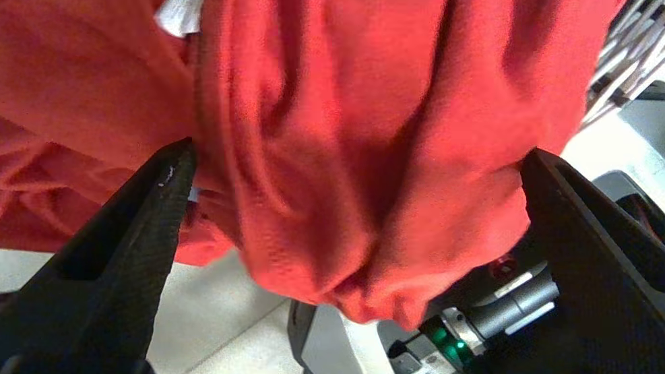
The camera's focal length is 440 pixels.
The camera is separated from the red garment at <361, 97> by 12.0 cm.
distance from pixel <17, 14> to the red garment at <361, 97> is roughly 10.1 cm
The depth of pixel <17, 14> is 12.0 cm.
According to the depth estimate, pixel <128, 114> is 12.7 cm from the camera.
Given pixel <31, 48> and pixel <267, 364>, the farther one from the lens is pixel <267, 364>.
